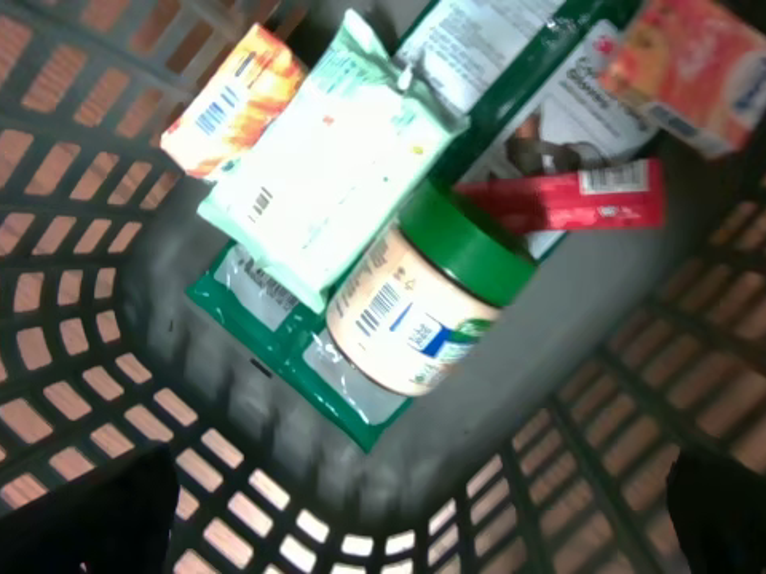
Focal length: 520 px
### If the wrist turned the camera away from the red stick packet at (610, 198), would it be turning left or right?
left

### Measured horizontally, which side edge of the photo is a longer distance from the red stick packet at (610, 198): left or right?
left

